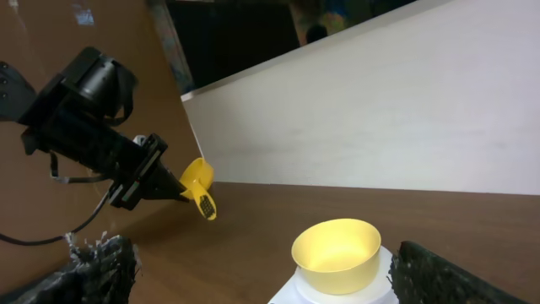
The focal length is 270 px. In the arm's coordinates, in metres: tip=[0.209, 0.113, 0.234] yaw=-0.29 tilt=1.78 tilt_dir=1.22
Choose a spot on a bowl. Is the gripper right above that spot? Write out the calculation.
Bowl: pixel (337, 254)
Where the gripper would land: below the picture
Gap right in the picture ≈ 0.046 m
Gap up in the picture ≈ 0.283 m
Picture right, in the arm's axes = (cos(yaw), sin(yaw)) = (cos(-0.29), sin(-0.29)) = (0.958, -0.286)
Picture up, in the arm's axes = (-sin(yaw), cos(yaw)) = (0.286, 0.958)
Move = gap right × picture right + gap up × picture up = 0.046 × (0.958, -0.286) + 0.283 × (0.286, 0.958) = (0.125, 0.258) m
New position = tip + move = (0.209, 0.113) + (0.125, 0.258) = (0.334, 0.371) m
Length of the move = √(0.125² + 0.258²) = 0.287 m
Lined up (within 0.02 m)? 0.287 ≥ 0.02, so no
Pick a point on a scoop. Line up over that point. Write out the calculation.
Scoop: pixel (201, 193)
Where the gripper would land: below the picture
Gap right in the picture ≈ -0.109 m
Gap up in the picture ≈ 0.258 m
Picture right, in the arm's axes = (cos(yaw), sin(yaw)) = (cos(-0.29), sin(-0.29)) = (0.958, -0.286)
Picture up, in the arm's axes = (-sin(yaw), cos(yaw)) = (0.286, 0.958)
Move = gap right × picture right + gap up × picture up = -0.109 × (0.958, -0.286) + 0.258 × (0.286, 0.958) = (-0.031, 0.278) m
New position = tip + move = (0.209, 0.113) + (-0.031, 0.278) = (0.178, 0.391) m
Length of the move = √((-0.031)² + 0.278²) = 0.280 m
Lined up before moving (within 0.02 m)? 0.280 ≥ 0.02, so no
